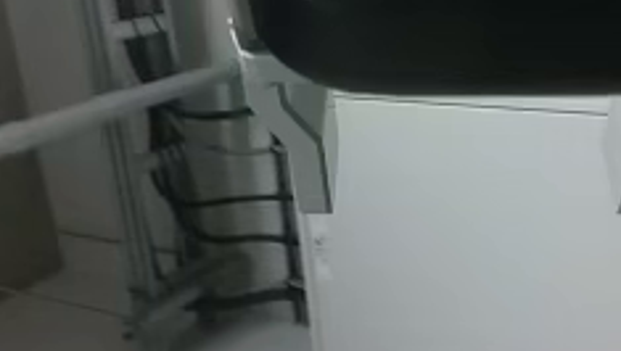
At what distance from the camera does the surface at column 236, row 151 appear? 2.01 m
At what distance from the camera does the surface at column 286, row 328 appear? 2.10 m
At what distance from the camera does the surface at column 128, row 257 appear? 1.92 m
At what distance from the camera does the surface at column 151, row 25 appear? 1.86 m
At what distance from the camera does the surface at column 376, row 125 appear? 1.51 m
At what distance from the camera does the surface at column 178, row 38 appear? 1.99 m
